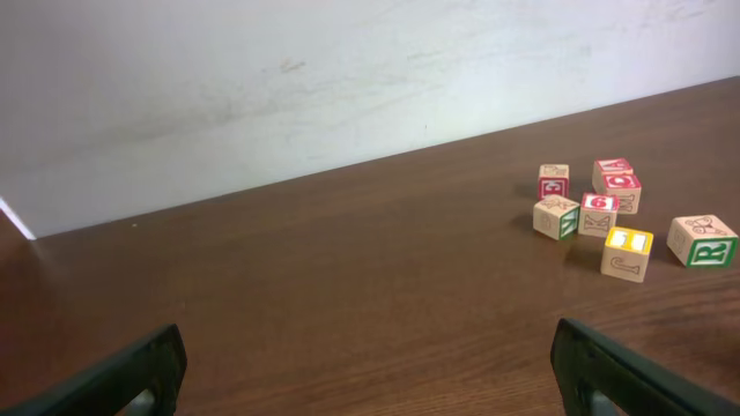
- Determine if the end effector, advanced 31 centimetres along its pointing direction, would still be short of the block seen at (702, 240).
- no
- Relative to the gripper, how far over to the left or right is the block seen at (702, 240) in centimeters? Answer in a sentence.
- It's 26.3 centimetres right.
